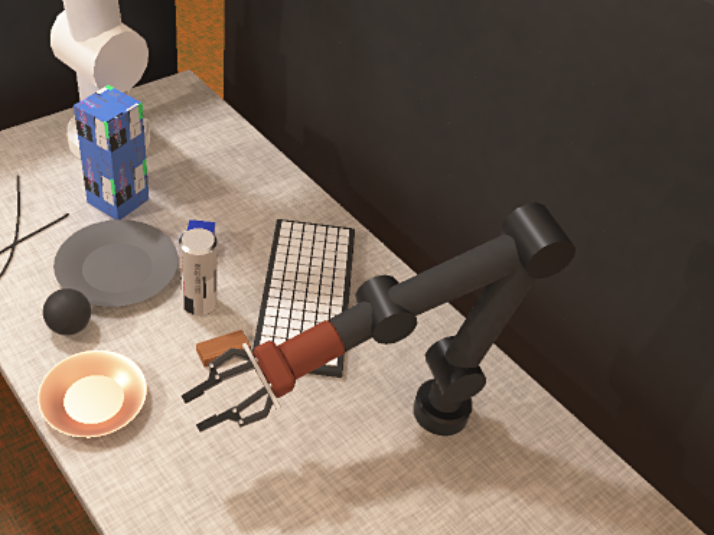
How much distance separates the camera from the surface at (93, 284), in centimeters? Number only. 123.5
How far away from the viewer does the surface at (94, 71) sit, in centimeters? Number only. 129.0
What is the depth value of the block at (219, 346), in centimeters? Number only. 116.8
Looking at this photo, is the surface at (672, 75) or the ball at (67, 312) farther from where the picture was taken? ball at (67, 312)
How far off is the keyboard at (306, 283) from whoever took this picture, in centimeters? Number only. 127.9
